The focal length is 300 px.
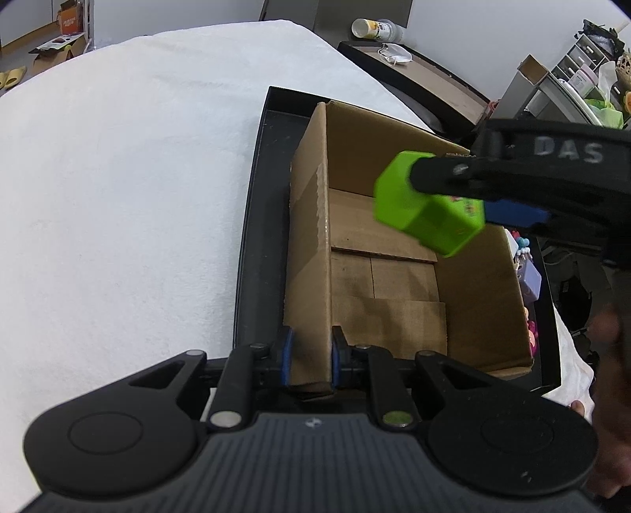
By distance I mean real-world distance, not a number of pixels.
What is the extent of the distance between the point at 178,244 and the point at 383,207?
162mm

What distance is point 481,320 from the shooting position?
198mm

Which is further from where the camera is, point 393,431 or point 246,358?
point 246,358

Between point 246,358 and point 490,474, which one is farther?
point 246,358

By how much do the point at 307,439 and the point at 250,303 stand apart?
0.562ft

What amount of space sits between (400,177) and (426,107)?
49.0cm

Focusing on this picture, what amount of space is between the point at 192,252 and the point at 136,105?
0.745 ft

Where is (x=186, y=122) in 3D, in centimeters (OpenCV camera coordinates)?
(-14.3, -16.0, 28.3)

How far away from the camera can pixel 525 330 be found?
0.157 metres

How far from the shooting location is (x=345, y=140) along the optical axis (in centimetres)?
21.8

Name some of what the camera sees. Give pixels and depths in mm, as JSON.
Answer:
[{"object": "white tablecloth", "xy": [118, 178], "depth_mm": 228}]

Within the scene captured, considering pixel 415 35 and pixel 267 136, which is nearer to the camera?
pixel 267 136

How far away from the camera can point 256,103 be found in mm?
330

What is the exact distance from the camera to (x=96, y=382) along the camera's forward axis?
15.5cm

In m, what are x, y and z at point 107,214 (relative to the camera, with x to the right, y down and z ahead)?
(-0.181, -0.044, 0.210)

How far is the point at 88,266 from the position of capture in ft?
0.614

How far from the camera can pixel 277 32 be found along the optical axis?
18.16 inches

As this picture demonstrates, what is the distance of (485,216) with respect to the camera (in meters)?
0.155
